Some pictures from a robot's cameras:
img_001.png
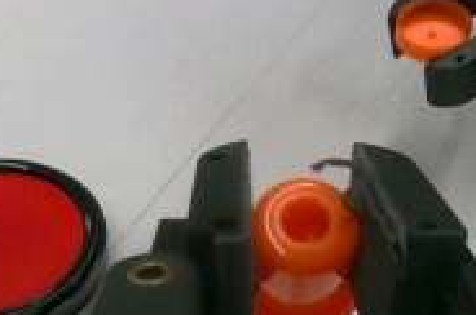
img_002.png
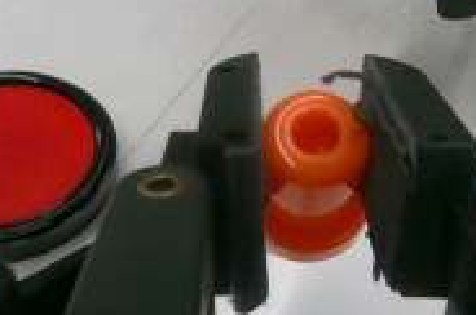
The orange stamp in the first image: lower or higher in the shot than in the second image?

Lower.

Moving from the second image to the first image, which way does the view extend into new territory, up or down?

Up.

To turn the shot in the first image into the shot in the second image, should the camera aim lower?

Yes.

